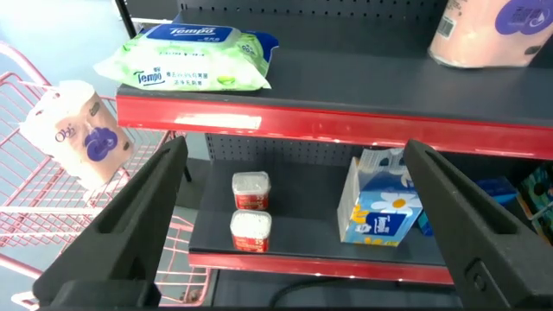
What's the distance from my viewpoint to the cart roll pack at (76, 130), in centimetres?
62
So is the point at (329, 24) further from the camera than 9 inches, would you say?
yes
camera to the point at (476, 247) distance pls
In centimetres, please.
8
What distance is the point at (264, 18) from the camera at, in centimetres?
55
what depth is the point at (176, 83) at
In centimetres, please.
34
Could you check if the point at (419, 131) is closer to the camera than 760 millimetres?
yes
